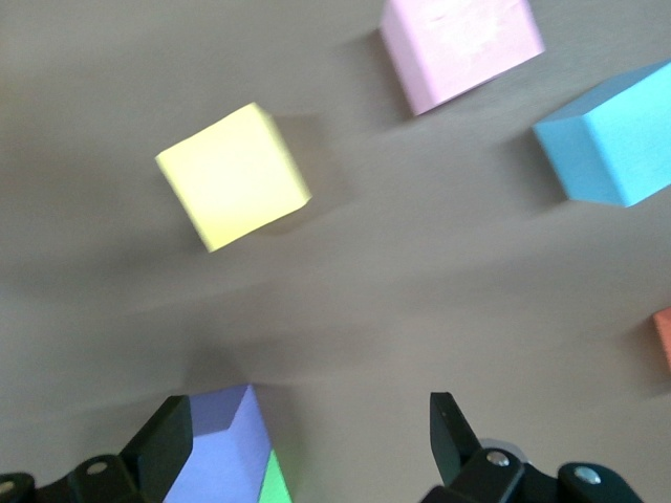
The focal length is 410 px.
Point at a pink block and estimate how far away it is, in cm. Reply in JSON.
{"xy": [448, 46], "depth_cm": 21.2}
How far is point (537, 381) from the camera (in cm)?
31.1
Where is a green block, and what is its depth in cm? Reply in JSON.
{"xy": [276, 482], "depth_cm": 31.7}
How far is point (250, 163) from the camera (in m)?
0.22
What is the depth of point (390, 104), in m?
0.27
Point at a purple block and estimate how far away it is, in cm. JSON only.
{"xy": [224, 468], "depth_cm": 25.8}
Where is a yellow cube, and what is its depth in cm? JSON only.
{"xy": [234, 177], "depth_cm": 22.6}
